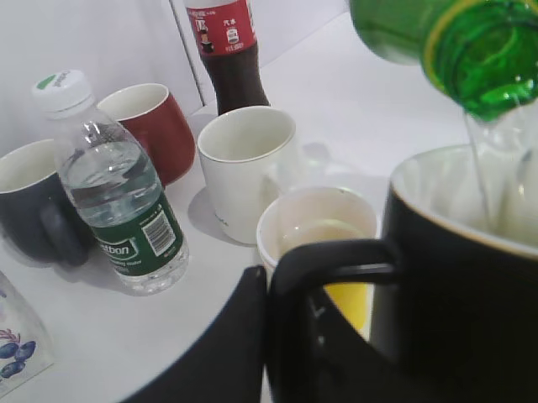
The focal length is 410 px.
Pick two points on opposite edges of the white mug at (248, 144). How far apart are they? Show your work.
Actual size ≈ 10.5 cm
Edge pixels: (216, 212), (267, 107)
Apparent size = √((267 − 216)² + (212 − 107)²) = 117 px
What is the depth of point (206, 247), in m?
0.365
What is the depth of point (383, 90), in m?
0.526
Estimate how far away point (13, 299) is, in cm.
27.9
